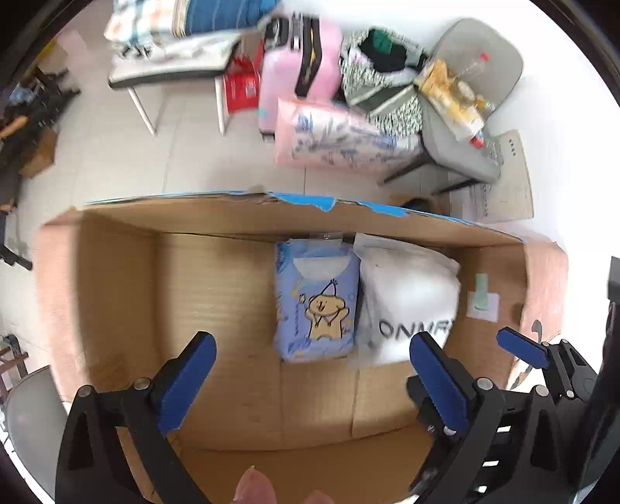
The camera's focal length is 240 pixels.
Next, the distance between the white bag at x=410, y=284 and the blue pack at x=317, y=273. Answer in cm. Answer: 7.4
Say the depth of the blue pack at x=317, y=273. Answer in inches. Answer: 7.4
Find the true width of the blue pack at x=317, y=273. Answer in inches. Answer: 2.6
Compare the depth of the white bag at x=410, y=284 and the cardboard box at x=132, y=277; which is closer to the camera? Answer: cardboard box
